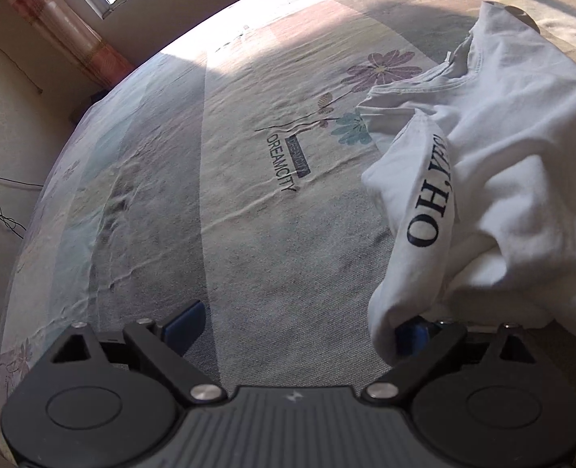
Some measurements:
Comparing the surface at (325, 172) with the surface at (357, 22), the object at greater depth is the surface at (357, 22).
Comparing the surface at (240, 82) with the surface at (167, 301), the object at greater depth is the surface at (240, 82).
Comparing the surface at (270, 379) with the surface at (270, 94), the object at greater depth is the surface at (270, 94).
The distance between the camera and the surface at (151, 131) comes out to 54.8 centimeters.
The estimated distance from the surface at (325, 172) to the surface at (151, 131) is 43.3 centimeters.
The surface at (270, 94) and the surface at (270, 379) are 37.8 centimeters apart.
